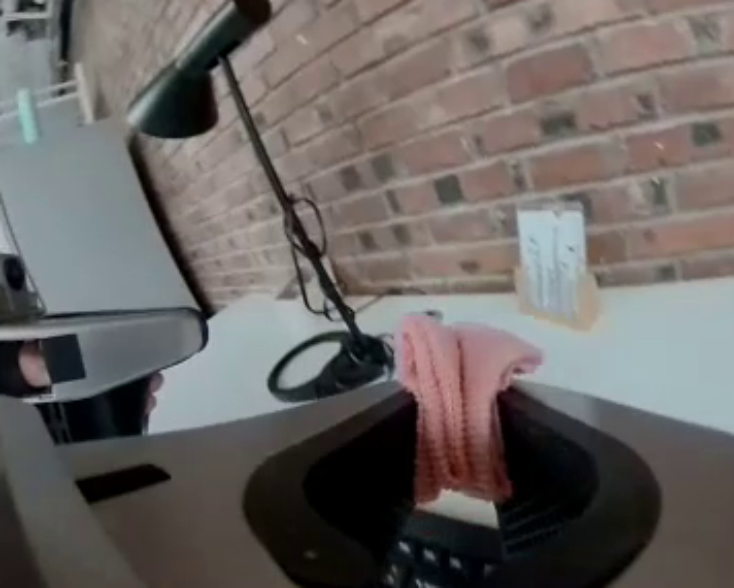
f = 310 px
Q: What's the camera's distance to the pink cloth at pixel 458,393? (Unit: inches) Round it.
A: Approximately 4 in
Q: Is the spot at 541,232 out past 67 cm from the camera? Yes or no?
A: No
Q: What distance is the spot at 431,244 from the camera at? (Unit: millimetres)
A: Approximately 498 mm
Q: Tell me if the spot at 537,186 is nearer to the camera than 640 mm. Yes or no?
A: Yes
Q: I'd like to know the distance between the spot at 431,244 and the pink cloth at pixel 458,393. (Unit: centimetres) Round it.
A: Approximately 42 cm
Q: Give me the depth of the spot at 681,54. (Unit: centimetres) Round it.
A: Approximately 15 cm
